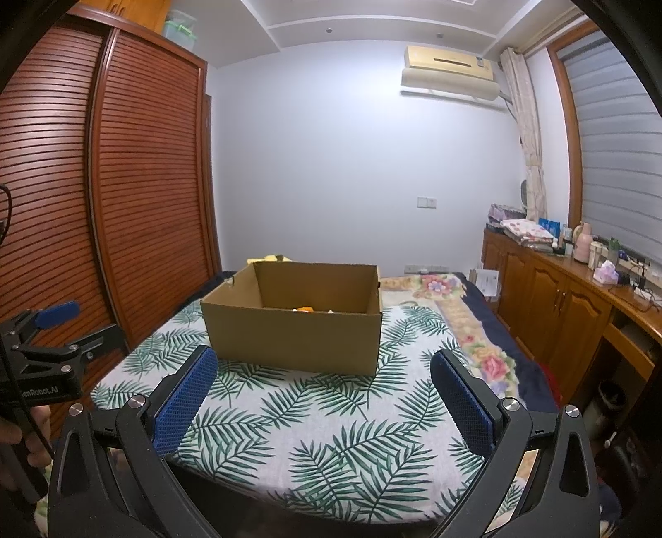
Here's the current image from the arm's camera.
est. distance the surface at (x=264, y=254) to the surface at (x=533, y=320) - 7.6 ft
est. distance the surface at (x=272, y=442) to the surface at (x=135, y=350) - 1.3 ft
the surface at (x=264, y=254) depth - 7.9 ft
real distance the surface at (x=480, y=264) to the surface at (x=372, y=109) - 5.6 ft
closest between the surface at (x=480, y=264) and the surface at (x=209, y=236) - The surface at (x=209, y=236)
camera range to the surface at (x=272, y=442) - 0.9 ft
